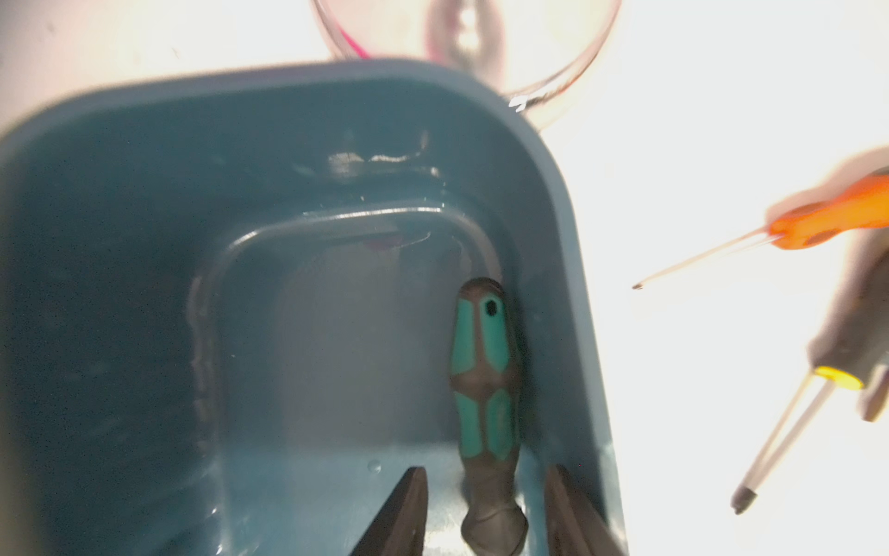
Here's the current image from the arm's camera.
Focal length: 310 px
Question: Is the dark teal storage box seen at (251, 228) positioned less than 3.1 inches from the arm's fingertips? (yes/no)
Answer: no

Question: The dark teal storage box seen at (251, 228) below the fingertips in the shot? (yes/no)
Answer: no

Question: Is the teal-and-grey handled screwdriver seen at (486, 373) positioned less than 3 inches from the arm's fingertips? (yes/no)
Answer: yes

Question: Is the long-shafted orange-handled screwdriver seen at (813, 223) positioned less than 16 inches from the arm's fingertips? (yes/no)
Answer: yes

